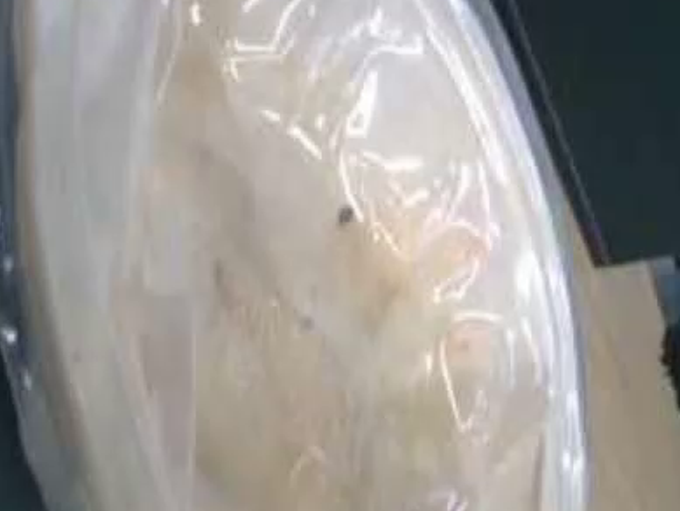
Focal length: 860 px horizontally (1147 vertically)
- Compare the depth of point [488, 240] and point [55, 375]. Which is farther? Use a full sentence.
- Of point [488, 240] and point [55, 375], the camera is farther from point [488, 240].
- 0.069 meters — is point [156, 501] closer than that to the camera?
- no
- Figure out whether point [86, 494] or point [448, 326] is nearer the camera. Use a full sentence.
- Of point [448, 326] and point [86, 494], nearest the camera position is point [86, 494].
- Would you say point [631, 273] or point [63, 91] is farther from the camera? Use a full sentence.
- Comparing point [631, 273] with point [63, 91], the object at greater depth is point [631, 273].
